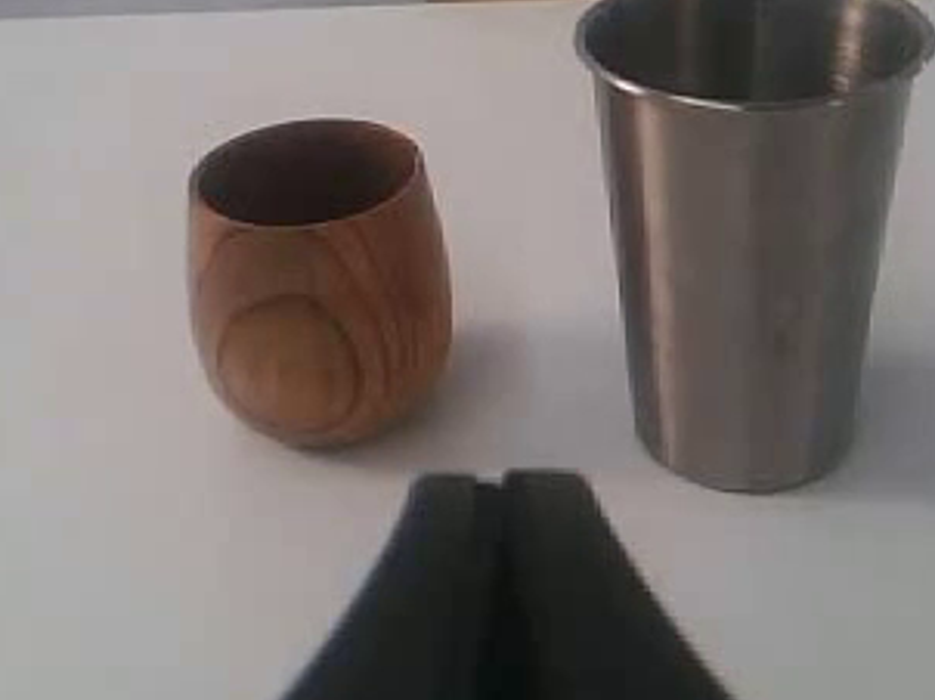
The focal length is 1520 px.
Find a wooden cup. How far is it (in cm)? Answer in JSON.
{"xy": [314, 233], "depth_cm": 37.8}
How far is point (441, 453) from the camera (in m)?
0.416
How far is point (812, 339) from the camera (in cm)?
37.3
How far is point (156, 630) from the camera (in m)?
0.361
